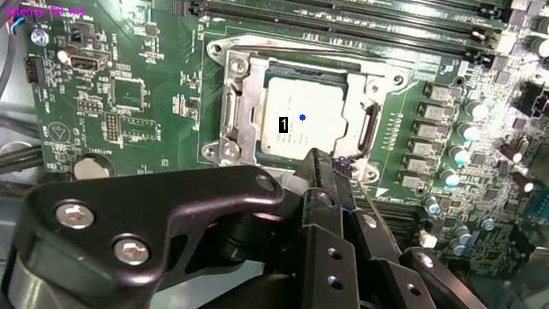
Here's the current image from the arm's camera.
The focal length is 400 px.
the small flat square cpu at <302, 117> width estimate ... 4.3 cm
